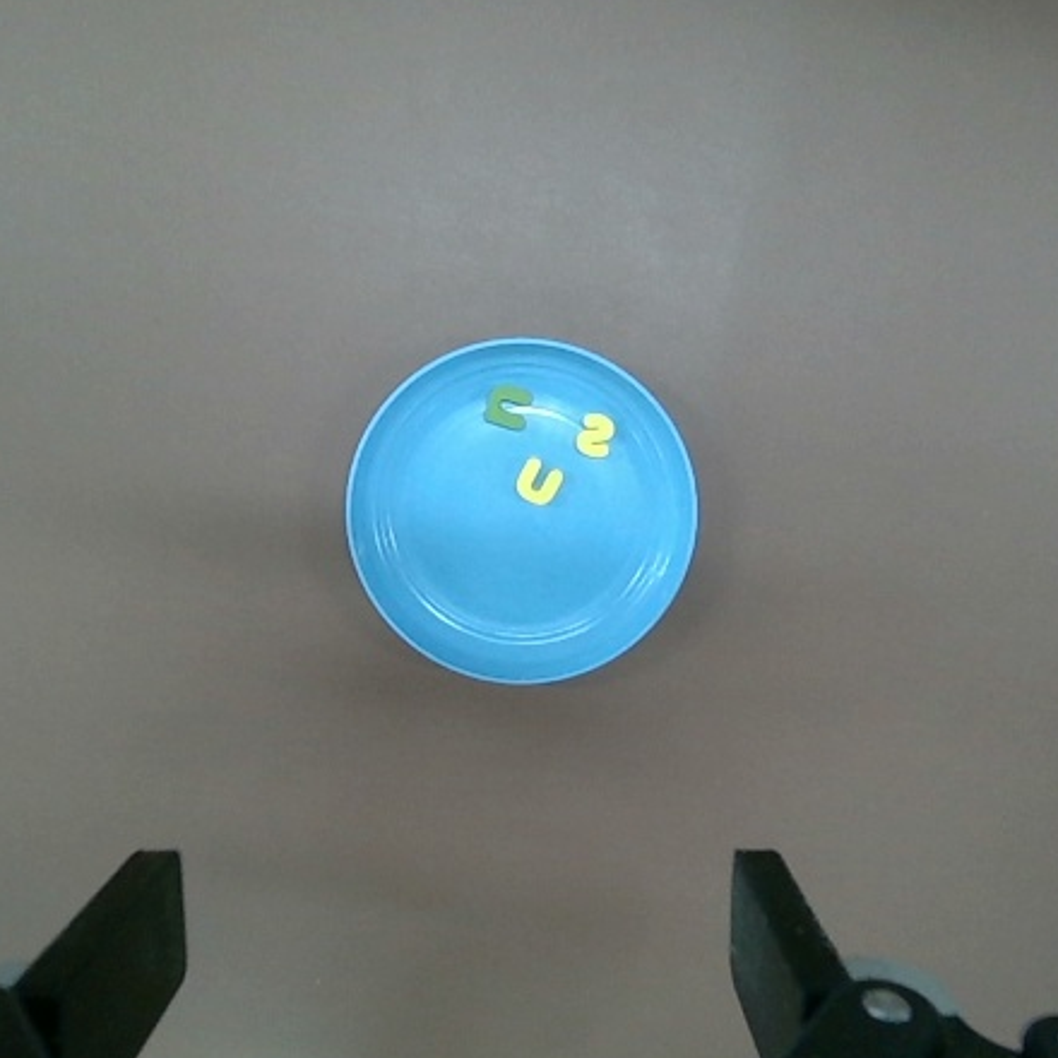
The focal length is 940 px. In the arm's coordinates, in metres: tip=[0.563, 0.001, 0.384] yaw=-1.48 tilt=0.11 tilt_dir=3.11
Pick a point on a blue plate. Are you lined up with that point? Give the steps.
Blue plate: pixel (520, 489)
Where the gripper would land: (510, 496)
Offset right in the picture ≈ 0.005 m
Offset up in the picture ≈ 0.005 m
Picture right, in the arm's axes = (cos(yaw), sin(yaw)) = (cos(-1.48), sin(-1.48)) = (0.091, -0.996)
Picture up, in the arm's axes = (-sin(yaw), cos(yaw)) = (0.996, 0.091)
Move = offset right · picture right + offset up · picture up = 0.005 · (0.091, -0.996) + 0.005 · (0.996, 0.091) = (0.005, -0.005) m
Goal = tip + move = (0.563, 0.001) + (0.005, -0.005) = (0.568, -0.004) m
Distance to move = √(0.005² + (-0.005)²) = 0.007 m
Lined up (within 0.02 m)? 0.007 < 0.02, so yes
